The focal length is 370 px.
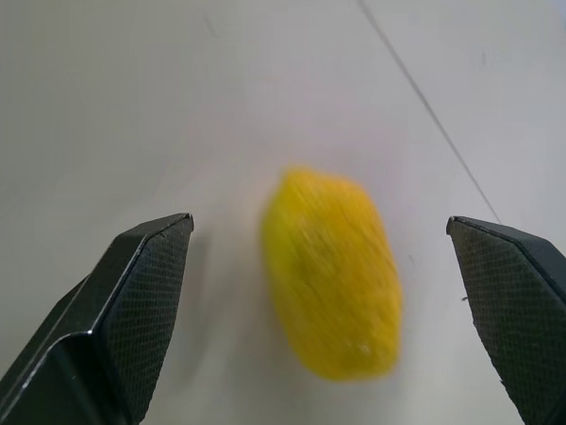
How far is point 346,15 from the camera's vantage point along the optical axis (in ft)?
0.715

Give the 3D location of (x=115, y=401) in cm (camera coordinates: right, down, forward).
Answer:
(-2.8, 3.2, 6.3)

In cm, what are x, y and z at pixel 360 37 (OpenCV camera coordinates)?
(4.7, -10.5, 22.2)

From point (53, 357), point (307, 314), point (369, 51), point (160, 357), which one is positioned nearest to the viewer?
point (53, 357)

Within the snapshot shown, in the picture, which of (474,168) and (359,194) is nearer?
(359,194)

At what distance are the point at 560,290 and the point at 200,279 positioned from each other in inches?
3.59

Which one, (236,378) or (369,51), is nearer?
(236,378)

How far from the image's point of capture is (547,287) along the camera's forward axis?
64mm

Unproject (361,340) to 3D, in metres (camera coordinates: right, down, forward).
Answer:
(0.023, 0.038, 0.110)

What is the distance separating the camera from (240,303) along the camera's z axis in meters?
0.122

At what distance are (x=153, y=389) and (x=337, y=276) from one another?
5.8cm

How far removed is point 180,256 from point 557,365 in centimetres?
8.0

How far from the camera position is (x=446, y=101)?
26.3 cm

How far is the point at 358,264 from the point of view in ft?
0.372

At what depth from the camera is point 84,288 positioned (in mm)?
63

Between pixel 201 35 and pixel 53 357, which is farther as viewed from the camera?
pixel 201 35

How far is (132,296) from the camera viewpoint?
0.066m

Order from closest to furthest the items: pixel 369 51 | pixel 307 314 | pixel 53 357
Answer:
pixel 53 357
pixel 307 314
pixel 369 51

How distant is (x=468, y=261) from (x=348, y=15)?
0.596 feet

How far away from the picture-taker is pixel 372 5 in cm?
23.3

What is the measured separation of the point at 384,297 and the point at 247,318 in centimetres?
4.4

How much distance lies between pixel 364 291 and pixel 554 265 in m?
0.053

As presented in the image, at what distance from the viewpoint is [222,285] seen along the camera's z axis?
120 millimetres
